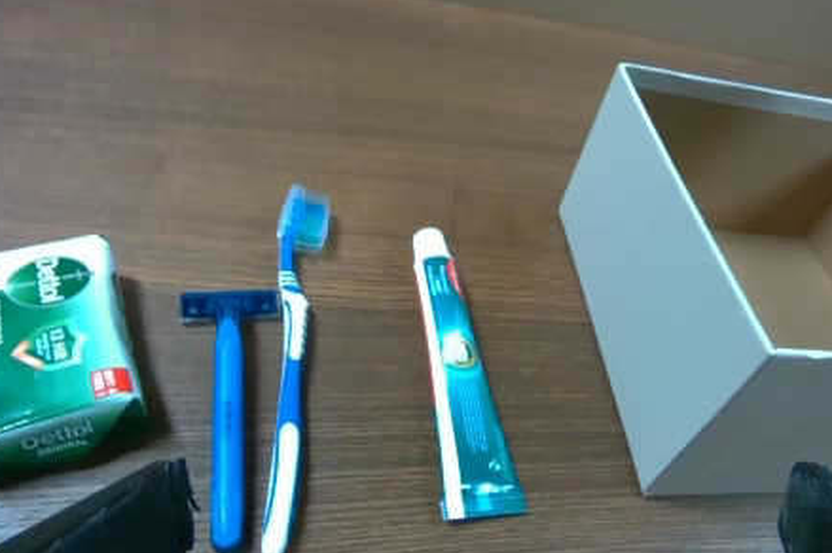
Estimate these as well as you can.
For alignment with the blue razor at (209, 307), the direction of travel is left.
Relative to the end effector, the toothbrush at (306, 207) falls on the left.
The forward offset of the toothbrush at (306, 207) from the gripper's fingertips along the gripper's axis is 23.5 centimetres.
